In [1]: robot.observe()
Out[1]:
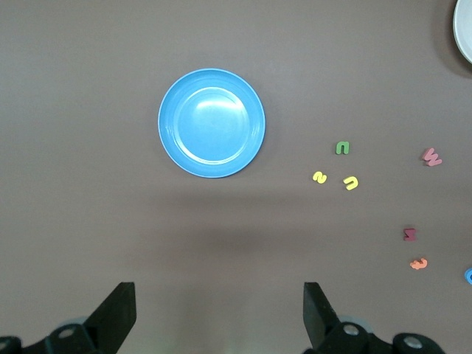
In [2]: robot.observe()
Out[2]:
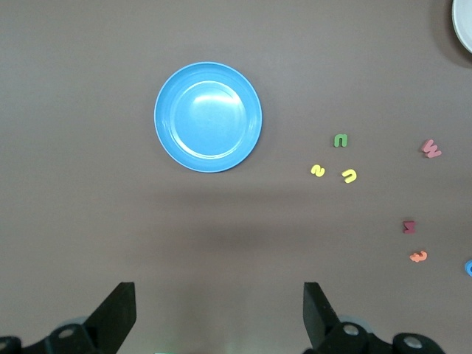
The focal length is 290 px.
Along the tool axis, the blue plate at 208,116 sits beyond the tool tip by 387 mm.
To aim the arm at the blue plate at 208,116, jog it 47 mm to the left and 148 mm up.
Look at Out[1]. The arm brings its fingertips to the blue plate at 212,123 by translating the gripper 39 mm to the left, 136 mm up and 390 mm forward.
